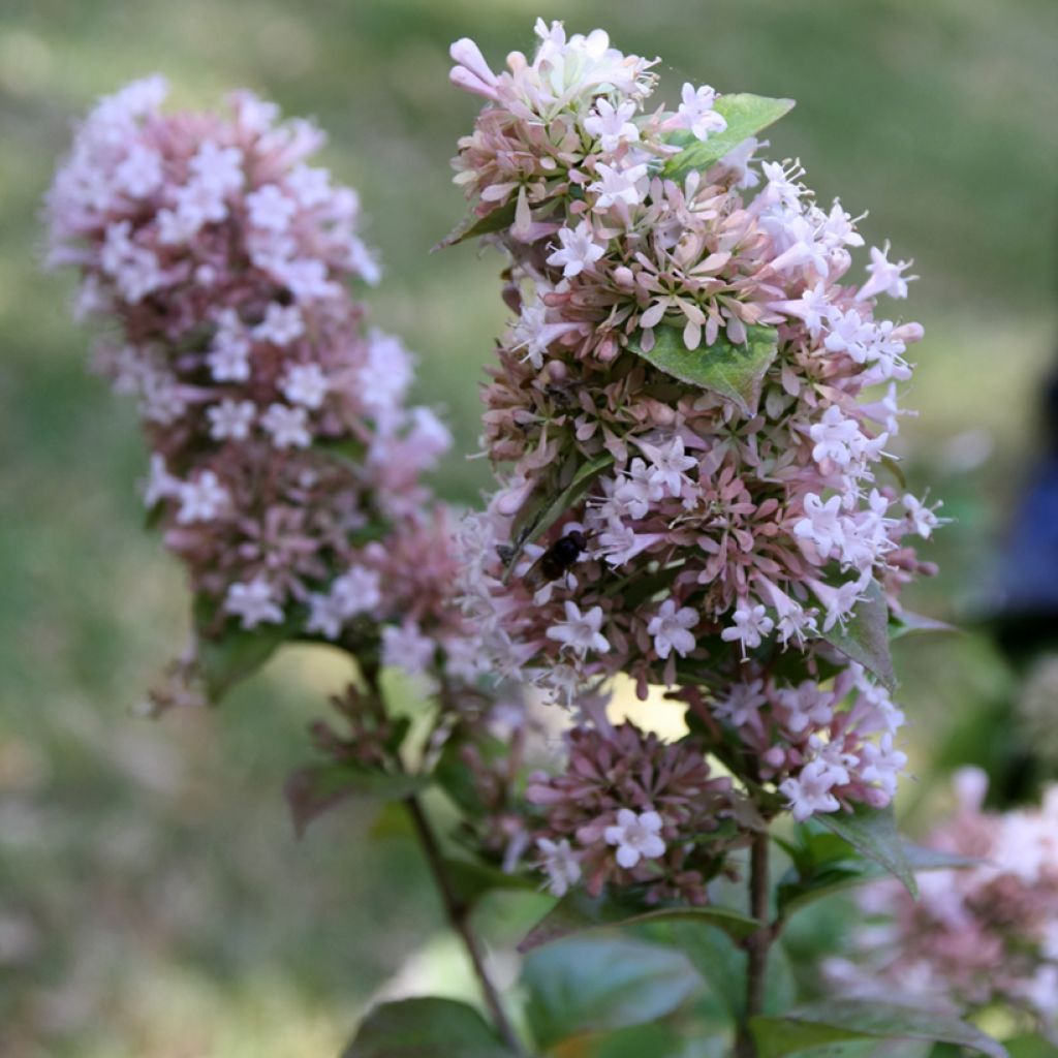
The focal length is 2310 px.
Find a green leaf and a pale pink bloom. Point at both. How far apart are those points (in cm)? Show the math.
Green leaf: pixel (626, 915), depth ≈ 38.7 cm
Pale pink bloom: pixel (580, 630), depth ≈ 36.8 cm
Offset in the image plane ≈ 4.9 cm
Depth offset = 38.7 - 36.8 = 1.9 cm
Straight-line distance = sqrt(offset in the image plane^2 + depth offset^2) = sqrt(4.9^2 + 1.9^2) = 5.3 cm
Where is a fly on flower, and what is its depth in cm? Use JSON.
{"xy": [557, 560], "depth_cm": 36.7}
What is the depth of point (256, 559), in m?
0.453
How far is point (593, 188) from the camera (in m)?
0.349
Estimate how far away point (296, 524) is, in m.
0.451
